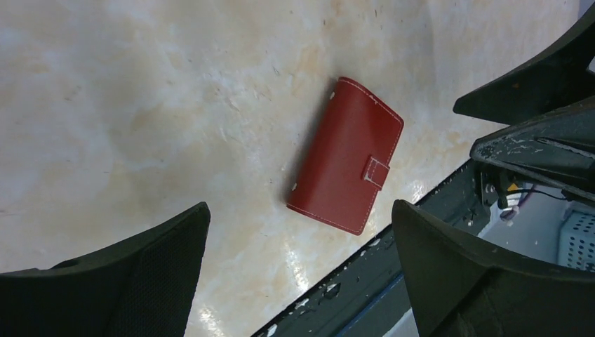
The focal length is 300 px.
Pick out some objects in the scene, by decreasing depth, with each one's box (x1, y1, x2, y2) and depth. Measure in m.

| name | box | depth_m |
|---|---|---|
| white plastic basket | [558, 211, 595, 272] | 0.631 |
| red leather wallet | [287, 77, 403, 235] | 0.224 |

